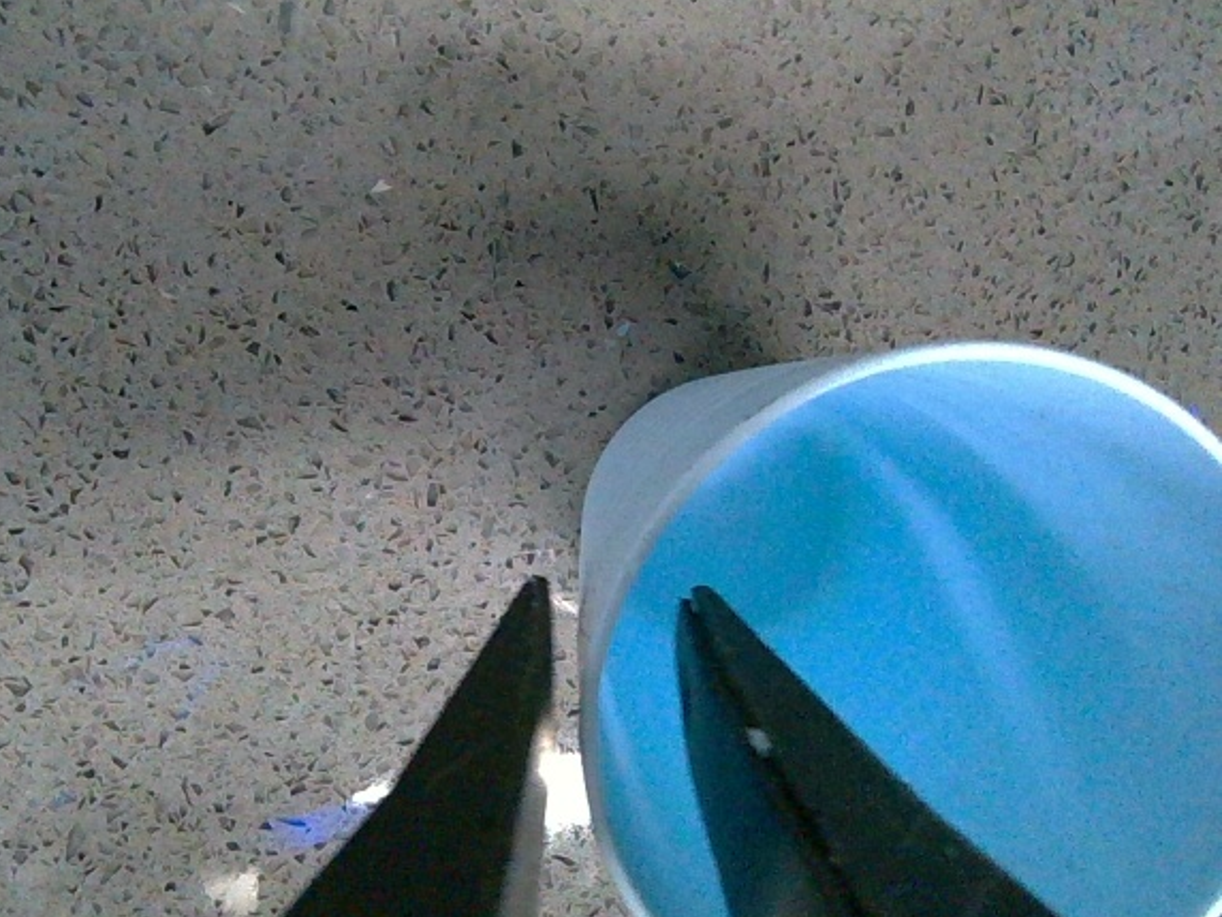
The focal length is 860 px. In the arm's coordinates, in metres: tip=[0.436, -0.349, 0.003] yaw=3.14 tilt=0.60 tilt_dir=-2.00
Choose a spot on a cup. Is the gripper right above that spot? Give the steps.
Cup: pixel (926, 614)
Spot straight below the gripper: (488, 550)
Gap right in the picture ≈ 0.065 m
Gap up in the picture ≈ -0.007 m
Picture right, in the arm's axes = (cos(yaw), sin(yaw)) = (cos(3.14), sin(3.14)) = (-1.000, 0.002)
Picture up, in the arm's axes = (-sin(yaw), cos(yaw)) = (-0.002, -1.000)
Move = gap right × picture right + gap up × picture up = 0.065 × (-1.000, 0.002) + (-0.007) × (-0.002, -1.000) = (-0.065, 0.007) m
New position = tip + move = (0.436, -0.349) + (-0.065, 0.007) = (0.371, -0.342) m
Length of the move = √((-0.065)² + 0.007²) = 0.065 m
Lined up (within 0.02 m)? 0.065 ≥ 0.02, so no
